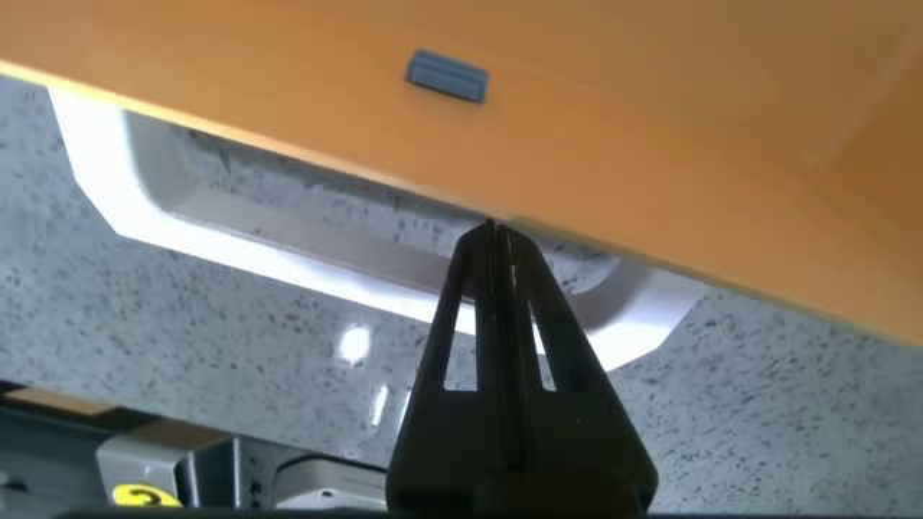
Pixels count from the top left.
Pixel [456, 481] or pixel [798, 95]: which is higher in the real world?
pixel [456, 481]
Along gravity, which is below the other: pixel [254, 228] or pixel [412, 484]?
pixel [254, 228]
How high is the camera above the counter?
12.5 cm
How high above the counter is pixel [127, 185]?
3.4 cm
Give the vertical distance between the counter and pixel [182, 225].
3.2 cm
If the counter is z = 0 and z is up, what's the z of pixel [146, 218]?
3.4 cm
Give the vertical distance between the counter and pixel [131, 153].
3.3 cm
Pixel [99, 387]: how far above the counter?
0.0 cm
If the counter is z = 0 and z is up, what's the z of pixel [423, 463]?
8.9 cm
